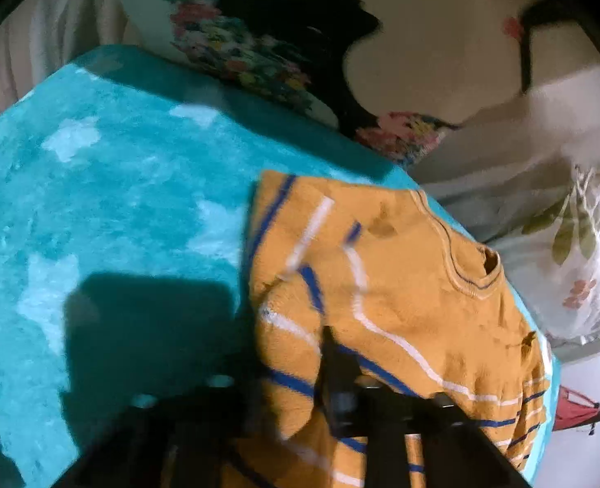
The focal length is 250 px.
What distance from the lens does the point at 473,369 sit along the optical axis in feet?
0.47

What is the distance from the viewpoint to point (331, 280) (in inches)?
4.68

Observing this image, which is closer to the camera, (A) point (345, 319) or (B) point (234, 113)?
(A) point (345, 319)

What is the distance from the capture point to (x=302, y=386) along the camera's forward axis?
3.23 inches

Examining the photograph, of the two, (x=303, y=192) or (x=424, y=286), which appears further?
(x=424, y=286)

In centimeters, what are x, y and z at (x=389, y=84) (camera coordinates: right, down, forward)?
(5.6, -10.0, 12.7)

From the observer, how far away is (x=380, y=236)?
14.9cm

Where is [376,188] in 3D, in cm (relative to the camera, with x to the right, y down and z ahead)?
(5.2, -3.9, 16.7)

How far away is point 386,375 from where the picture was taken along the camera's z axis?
0.377ft

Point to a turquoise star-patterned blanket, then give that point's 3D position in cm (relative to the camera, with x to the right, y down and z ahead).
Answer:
(109,199), at (-10.4, -2.8, 11.0)

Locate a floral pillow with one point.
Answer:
(581,248)

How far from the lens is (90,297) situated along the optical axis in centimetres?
8.8

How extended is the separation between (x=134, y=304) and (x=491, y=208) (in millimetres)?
378

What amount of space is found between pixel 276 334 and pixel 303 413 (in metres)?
0.03

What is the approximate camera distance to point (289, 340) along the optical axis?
8.9cm

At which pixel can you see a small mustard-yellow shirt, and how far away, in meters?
(397, 281), 0.141 meters

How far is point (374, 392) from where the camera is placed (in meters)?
0.07

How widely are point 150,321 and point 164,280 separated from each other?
0.02 m

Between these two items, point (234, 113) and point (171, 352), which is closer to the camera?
point (171, 352)

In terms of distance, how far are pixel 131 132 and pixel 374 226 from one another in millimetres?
174
